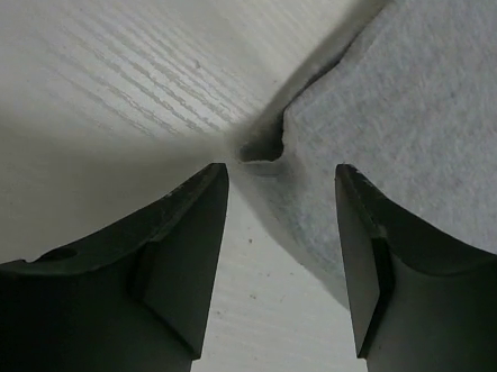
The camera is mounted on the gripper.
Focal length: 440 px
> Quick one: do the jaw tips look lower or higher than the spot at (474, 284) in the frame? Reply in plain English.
In the frame, the jaw tips appear higher than the spot at (474, 284).
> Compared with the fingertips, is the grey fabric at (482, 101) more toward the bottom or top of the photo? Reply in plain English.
The grey fabric at (482, 101) is nearer the top of the photo than the fingertips.
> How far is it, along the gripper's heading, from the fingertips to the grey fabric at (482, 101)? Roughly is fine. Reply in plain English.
The grey fabric is 10 centimeters ahead.
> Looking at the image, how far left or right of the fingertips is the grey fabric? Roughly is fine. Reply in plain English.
Best guess: 12 centimeters right.
